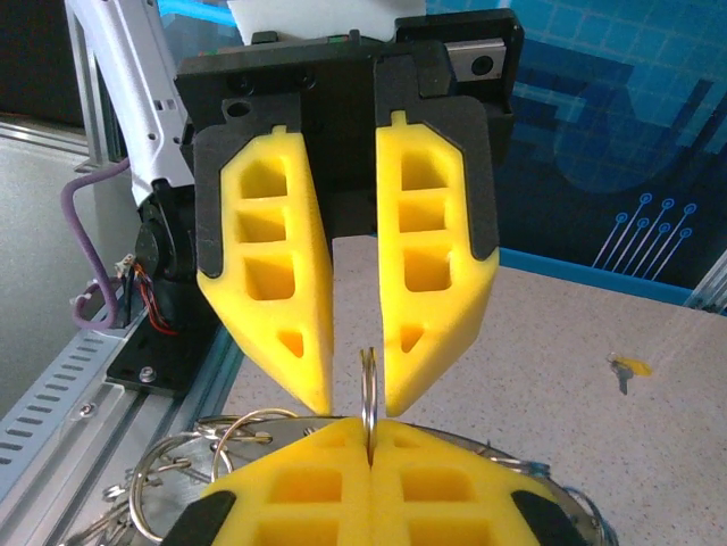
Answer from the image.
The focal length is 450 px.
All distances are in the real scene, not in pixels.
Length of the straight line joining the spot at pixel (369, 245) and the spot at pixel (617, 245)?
423mm.
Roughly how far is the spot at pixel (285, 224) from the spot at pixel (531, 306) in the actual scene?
564mm.
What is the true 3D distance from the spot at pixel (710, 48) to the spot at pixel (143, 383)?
762mm.
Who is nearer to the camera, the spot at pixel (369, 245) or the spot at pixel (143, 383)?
The spot at pixel (143, 383).
